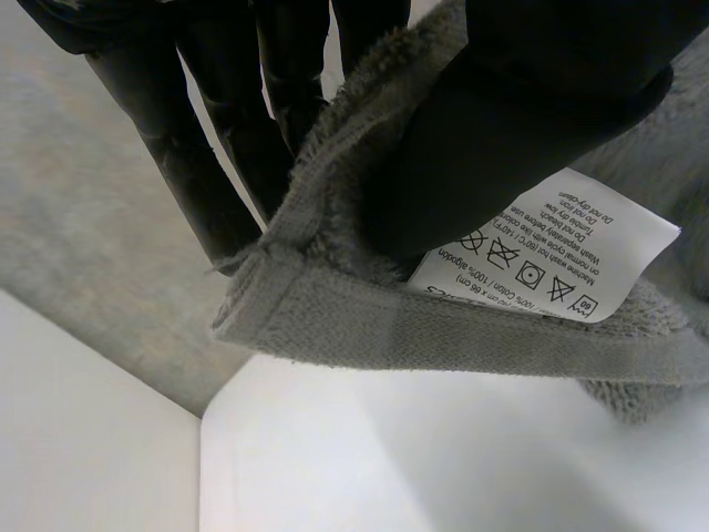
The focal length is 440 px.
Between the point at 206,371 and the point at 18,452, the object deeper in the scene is the point at 206,371.
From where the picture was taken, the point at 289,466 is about 47.1 cm away.
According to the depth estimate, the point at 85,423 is 52.6 cm from the camera.
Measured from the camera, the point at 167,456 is 59.3 cm away.
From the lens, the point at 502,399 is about 34.9 cm away.
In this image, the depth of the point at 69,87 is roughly 56.7 cm.
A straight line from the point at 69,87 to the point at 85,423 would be 43.4 cm long.
